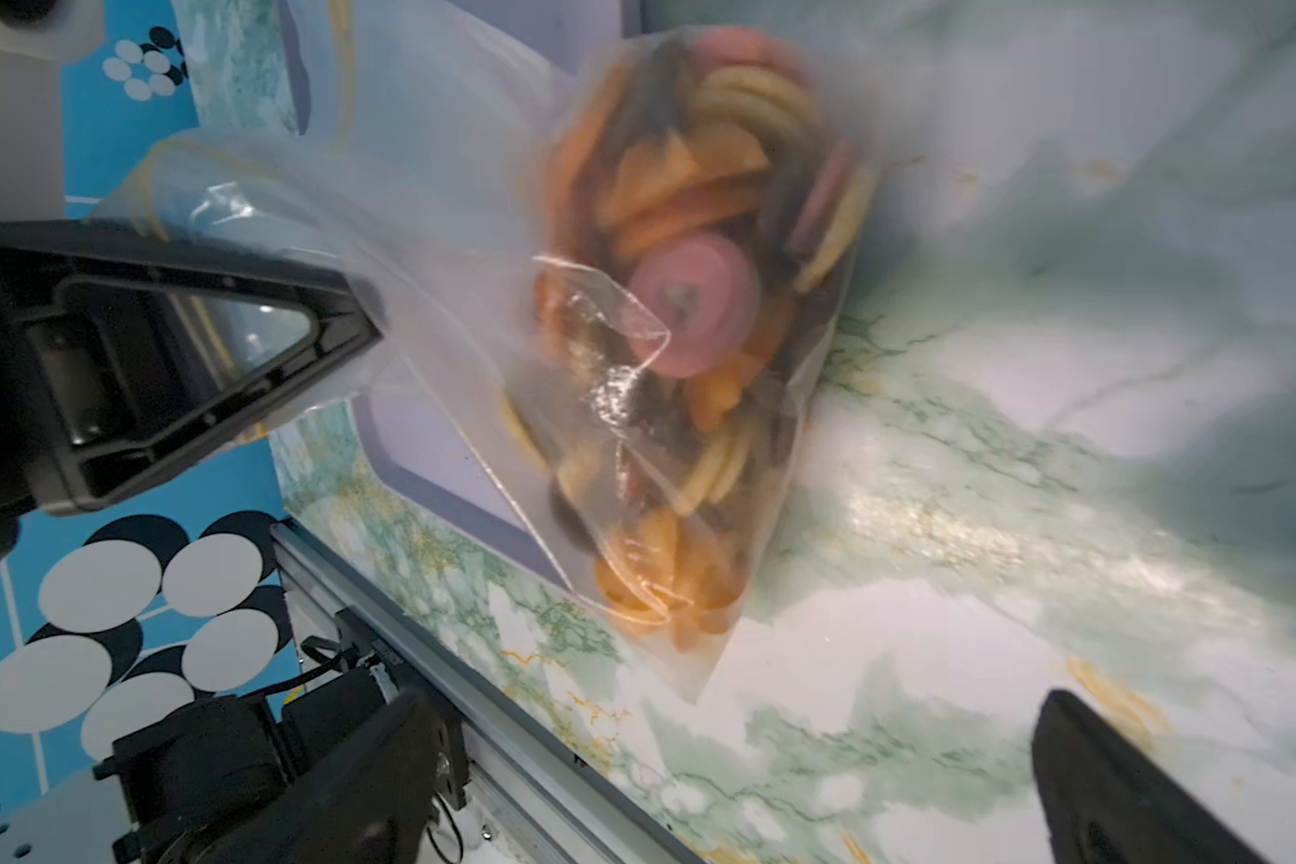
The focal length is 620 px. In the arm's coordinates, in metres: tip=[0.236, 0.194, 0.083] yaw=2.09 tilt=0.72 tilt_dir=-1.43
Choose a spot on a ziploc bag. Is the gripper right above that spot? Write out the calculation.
Ziploc bag: at (593, 249)
Going straight down, the gripper lands at: (915, 541)
Gap right in the image ~ -0.060 m
Gap up in the image ~ 0.065 m
Image right, in the arm's axes = (cos(yaw), sin(yaw)) = (cos(2.09), sin(2.09)) = (-0.496, 0.868)
Image up, in the arm's axes = (-sin(yaw), cos(yaw)) = (-0.868, -0.496)
Move = gap right * image right + gap up * image up = -0.060 * (-0.496, 0.868) + 0.065 * (-0.868, -0.496) = (-0.027, -0.084) m
New position = tip + move = (0.236, 0.194) + (-0.027, -0.084) = (0.209, 0.110) m
Length of the move = sqrt((-0.027)**2 + (-0.084)**2) = 0.088 m
Lined up (within 0.02 m)? 0.088 >= 0.02, so no
